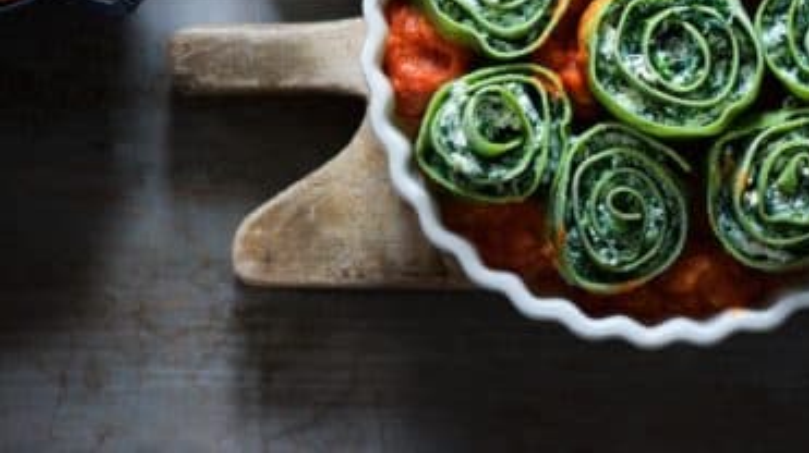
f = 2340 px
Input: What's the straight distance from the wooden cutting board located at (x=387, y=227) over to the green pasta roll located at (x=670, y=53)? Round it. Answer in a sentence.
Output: My estimate is 18 cm.
